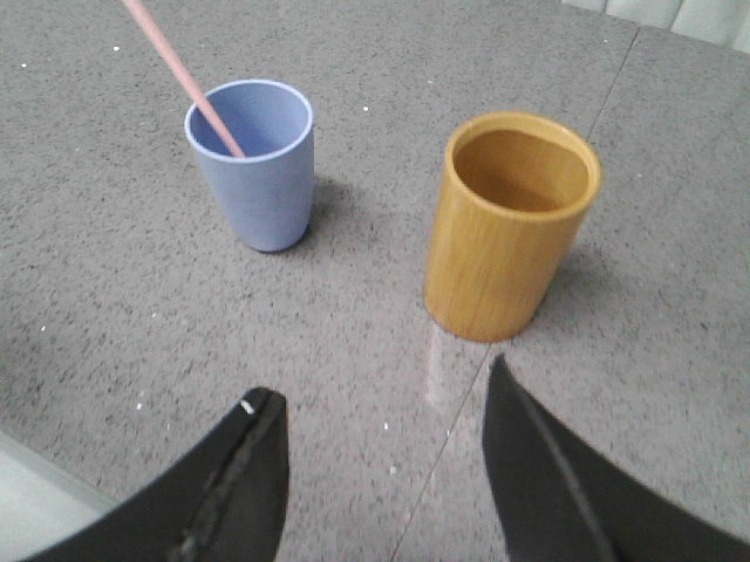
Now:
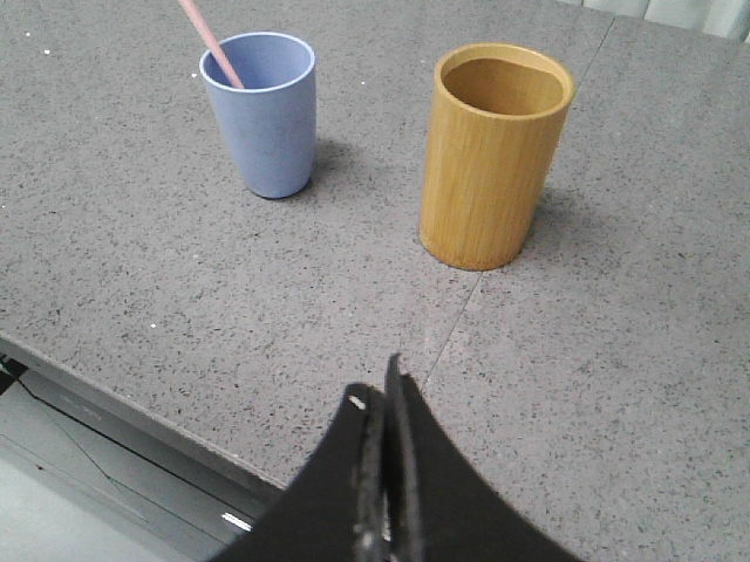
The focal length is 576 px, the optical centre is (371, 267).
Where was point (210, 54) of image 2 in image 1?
[196, 109]
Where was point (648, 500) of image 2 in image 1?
out of view
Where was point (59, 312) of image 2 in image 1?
[38, 388]
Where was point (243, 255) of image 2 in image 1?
[235, 321]
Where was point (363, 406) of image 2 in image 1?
on the gripper
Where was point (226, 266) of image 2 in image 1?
[217, 334]
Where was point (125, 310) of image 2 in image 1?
[110, 387]
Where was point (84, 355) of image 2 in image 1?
[66, 441]
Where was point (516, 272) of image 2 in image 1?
[527, 344]
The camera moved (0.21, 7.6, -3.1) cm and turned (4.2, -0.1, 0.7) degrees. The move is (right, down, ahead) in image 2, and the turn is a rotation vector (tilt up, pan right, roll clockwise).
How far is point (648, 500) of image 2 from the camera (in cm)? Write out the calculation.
Same point in image 1: out of view, so can't triangulate
Estimated depth ≈ 31.1 cm
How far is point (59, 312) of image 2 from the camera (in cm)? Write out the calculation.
Same point in image 1: (38, 388)
Lens distortion: small
Corrected for the turn = (38, 388) rotated by (-4.2, 0.1, -0.7) degrees = (35, 437)
Disparity in y = 437 − 312 = 125 px
Pixels from centre = 437 − 267 = 170 px
Depth = (focal length × move down − pixels from centre × move ahead) ÷ disparity = (576 × 7.6 − 170 × (-3.1)) ÷ 125 = (4377.6 − (-527)) ÷ 125 = 4904.6 ÷ 125 = 39.2 cm
